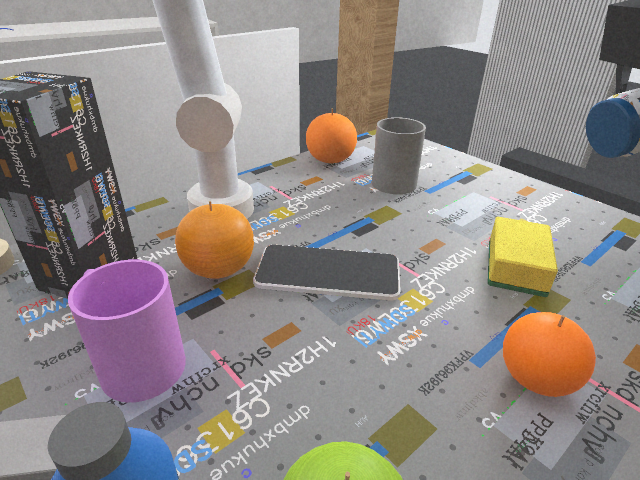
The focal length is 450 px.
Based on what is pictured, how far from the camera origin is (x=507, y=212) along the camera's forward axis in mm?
621

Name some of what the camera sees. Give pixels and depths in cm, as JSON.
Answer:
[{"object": "mug", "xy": [134, 339], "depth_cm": 32.3}, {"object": "phone", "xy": [329, 272], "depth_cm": 48.8}]

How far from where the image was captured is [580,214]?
619 millimetres

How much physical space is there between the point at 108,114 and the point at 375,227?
1.874 ft

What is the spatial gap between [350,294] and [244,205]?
0.20 m

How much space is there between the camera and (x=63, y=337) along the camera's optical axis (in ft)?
1.36

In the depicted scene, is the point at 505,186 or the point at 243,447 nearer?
the point at 243,447

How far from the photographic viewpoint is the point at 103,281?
1.182ft

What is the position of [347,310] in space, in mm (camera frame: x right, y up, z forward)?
(28, -71, 450)

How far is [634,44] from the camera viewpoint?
0.50m

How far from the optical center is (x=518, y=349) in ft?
1.16

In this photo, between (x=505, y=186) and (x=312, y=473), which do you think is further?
(x=505, y=186)

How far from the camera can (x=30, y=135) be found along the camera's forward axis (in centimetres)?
35.2

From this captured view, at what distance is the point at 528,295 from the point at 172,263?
0.39 metres

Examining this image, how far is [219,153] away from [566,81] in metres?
1.49

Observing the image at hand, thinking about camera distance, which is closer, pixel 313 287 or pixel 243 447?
pixel 243 447

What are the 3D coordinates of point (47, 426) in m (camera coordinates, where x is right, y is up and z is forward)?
(-0.191, -0.131, 0.313)

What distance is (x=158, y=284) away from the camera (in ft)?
1.21
